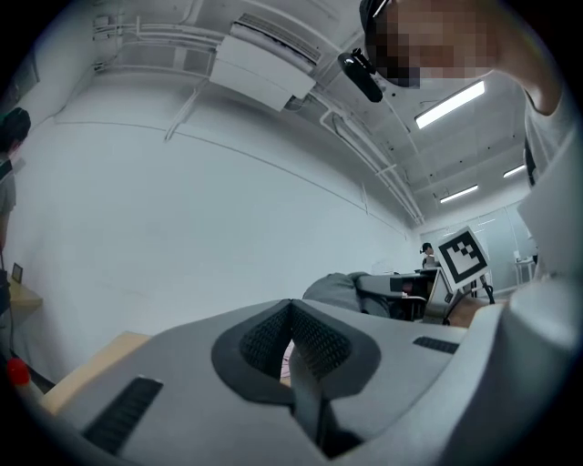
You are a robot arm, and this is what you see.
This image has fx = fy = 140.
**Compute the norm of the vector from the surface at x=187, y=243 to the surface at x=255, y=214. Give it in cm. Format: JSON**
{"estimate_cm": 54.1}

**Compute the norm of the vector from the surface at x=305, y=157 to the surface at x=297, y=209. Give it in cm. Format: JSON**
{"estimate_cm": 84.5}

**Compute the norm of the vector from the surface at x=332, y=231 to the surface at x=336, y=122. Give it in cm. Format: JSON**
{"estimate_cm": 145.8}

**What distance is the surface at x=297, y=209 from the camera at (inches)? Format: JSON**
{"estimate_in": 52.6}

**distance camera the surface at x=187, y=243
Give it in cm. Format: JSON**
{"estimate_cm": 76.3}

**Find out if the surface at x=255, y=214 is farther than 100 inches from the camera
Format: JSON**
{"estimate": false}

